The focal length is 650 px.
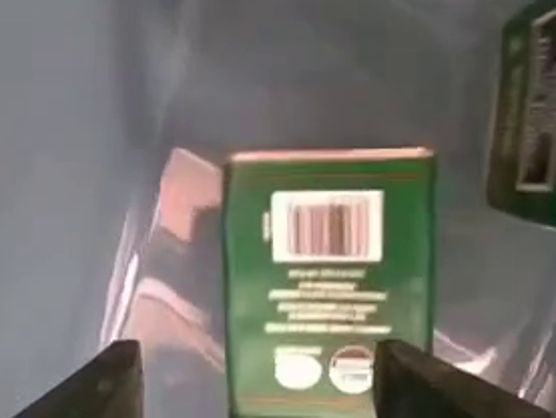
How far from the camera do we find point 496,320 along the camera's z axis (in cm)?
21.1

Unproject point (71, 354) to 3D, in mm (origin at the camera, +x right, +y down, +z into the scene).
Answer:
(-69, 49, 209)

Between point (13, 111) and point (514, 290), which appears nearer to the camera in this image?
point (13, 111)

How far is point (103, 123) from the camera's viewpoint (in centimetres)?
19.8

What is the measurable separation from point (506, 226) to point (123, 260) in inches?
4.85

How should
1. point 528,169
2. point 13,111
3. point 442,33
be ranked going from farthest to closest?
point 442,33 → point 528,169 → point 13,111

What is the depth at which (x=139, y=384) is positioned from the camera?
0.094 m

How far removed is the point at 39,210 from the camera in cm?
17.4

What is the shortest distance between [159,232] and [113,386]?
13.8 cm

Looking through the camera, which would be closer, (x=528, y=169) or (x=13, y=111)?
(x=13, y=111)

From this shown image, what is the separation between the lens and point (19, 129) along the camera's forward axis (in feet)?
0.514

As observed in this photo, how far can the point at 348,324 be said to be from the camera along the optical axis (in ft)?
0.614

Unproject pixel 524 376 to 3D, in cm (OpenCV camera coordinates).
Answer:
(7.6, 5.3, 21.0)

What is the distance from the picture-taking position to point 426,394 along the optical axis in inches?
3.40

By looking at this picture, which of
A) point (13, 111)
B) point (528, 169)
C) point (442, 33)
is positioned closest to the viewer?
point (13, 111)

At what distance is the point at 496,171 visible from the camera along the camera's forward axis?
202 millimetres

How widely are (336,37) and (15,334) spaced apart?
0.132 metres

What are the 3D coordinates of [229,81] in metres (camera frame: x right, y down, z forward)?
(-0.016, -0.041, 0.213)

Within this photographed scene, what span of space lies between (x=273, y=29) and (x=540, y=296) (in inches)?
4.60

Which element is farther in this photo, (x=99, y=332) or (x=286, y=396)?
(x=99, y=332)

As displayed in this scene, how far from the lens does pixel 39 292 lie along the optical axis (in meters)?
0.183

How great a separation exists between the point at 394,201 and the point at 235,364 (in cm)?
6.5
